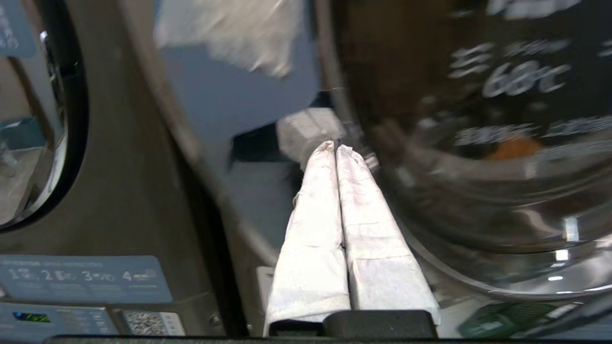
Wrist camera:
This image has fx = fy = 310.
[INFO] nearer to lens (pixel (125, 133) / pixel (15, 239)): Pixel (125, 133)
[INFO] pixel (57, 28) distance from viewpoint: 13 inches
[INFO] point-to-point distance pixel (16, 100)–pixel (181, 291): 13 inches
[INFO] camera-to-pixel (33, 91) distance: 14 inches
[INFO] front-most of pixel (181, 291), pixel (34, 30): Pixel (34, 30)
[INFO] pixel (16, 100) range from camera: 14 inches
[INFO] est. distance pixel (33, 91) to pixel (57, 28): 3 inches
